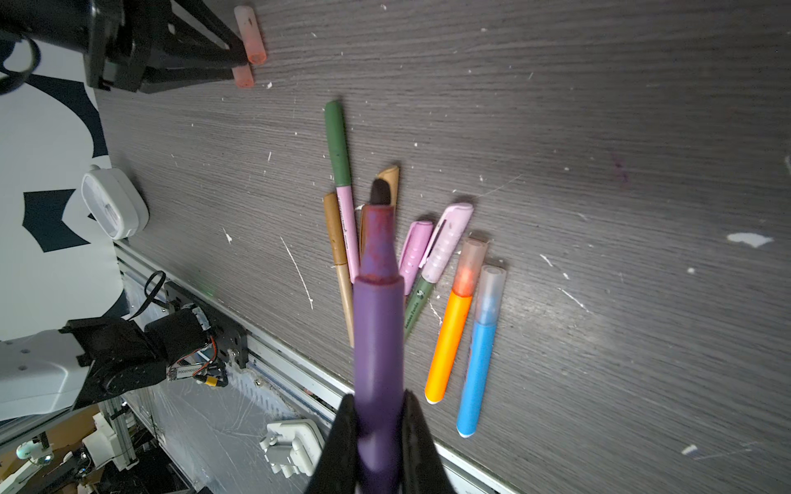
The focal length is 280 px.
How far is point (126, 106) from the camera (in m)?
0.391
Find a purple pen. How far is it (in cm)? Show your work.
Location: (380, 282)
Edge pixels: (354, 348), (403, 348)
Apparent span = 403 - 354 = 49 px
Physical span ≈ 1.3 cm
Distance = focal length * physical span / apparent span = 280 * 1.3 / 49 = 7.4 cm
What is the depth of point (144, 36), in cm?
17.8
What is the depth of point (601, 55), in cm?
13.4
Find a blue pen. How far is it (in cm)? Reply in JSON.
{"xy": [492, 275], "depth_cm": 17.6}
